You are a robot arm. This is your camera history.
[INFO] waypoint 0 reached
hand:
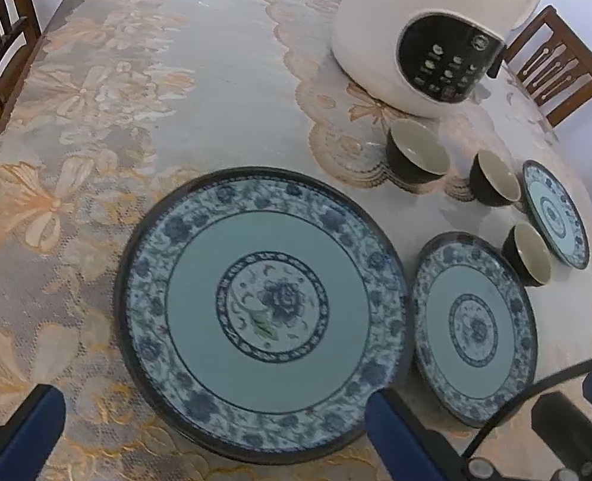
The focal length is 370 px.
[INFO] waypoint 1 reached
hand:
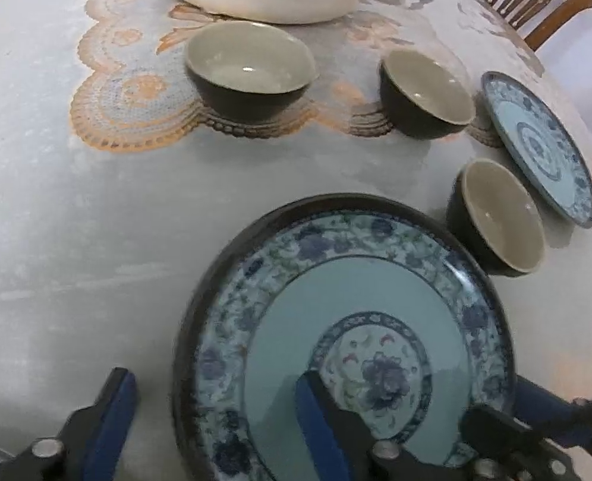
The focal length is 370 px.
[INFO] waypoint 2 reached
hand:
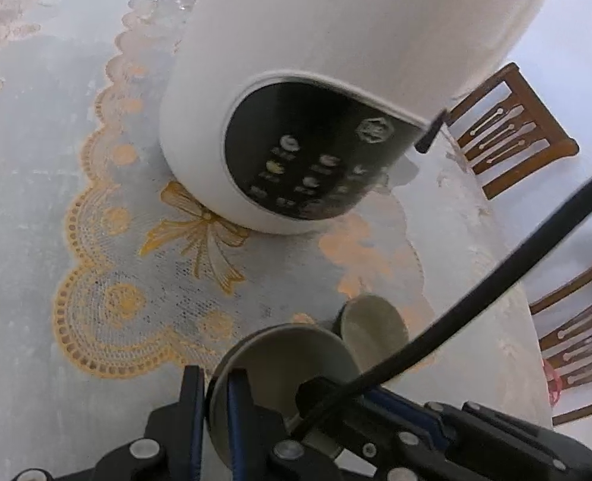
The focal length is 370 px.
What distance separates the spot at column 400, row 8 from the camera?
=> ~5.0 in.
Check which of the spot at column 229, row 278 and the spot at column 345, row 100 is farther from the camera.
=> The spot at column 229, row 278.
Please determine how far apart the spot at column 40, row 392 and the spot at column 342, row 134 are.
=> ~7.7 in.
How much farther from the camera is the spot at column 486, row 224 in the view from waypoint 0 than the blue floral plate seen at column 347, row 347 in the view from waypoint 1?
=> 7.3 in.
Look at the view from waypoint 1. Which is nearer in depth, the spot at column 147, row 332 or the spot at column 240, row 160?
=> The spot at column 147, row 332.
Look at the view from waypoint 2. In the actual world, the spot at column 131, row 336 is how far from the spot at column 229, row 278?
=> ~2.9 in.
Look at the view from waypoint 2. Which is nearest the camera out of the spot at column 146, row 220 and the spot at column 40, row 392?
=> The spot at column 40, row 392.
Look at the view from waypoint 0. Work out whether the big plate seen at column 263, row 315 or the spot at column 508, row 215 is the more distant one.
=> The spot at column 508, row 215.
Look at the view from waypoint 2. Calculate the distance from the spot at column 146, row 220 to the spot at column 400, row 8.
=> ~7.4 in.
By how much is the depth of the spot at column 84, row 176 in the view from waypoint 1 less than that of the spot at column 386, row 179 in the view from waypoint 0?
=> 6.2 in.
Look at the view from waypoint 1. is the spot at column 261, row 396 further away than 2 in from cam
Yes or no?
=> Yes.
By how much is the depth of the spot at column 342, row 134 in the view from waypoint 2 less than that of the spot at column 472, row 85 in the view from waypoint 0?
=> 5.6 in.
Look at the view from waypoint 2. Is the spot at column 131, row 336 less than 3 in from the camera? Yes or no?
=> No.
